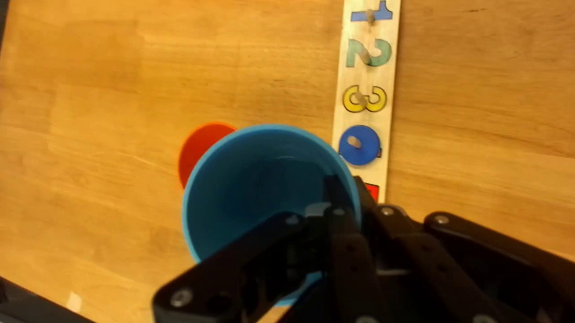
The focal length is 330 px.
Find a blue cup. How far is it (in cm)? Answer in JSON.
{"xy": [258, 173], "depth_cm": 20.3}
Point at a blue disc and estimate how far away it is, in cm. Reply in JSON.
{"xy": [360, 156], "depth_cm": 30.7}
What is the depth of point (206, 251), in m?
0.149
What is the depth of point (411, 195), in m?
0.306
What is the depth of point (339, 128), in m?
0.324
